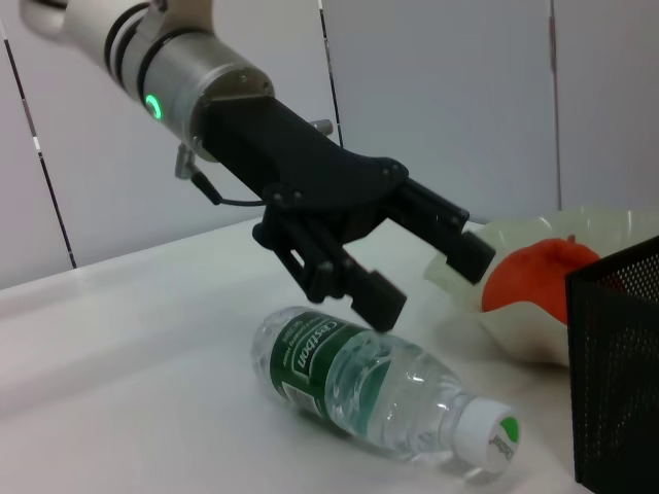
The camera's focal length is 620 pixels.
(1) If someone claimed the white cap located at (486, 436) is larger than the bottle located at (372, 383), would they be in error?
Solution: Yes.
(2) If the robot was trying to centre the white cap located at (486, 436), did its aim overshoot to the right?
Solution: No.
(3) If a robot planned a grasp for the bottle located at (372, 383) assuming it was the size of the white cap located at (486, 436), would it overestimate or underestimate the object's width?
Solution: Underestimate.
(4) Would cropping away the right half of this picture keep the white cap located at (486, 436) in view?
Solution: No.
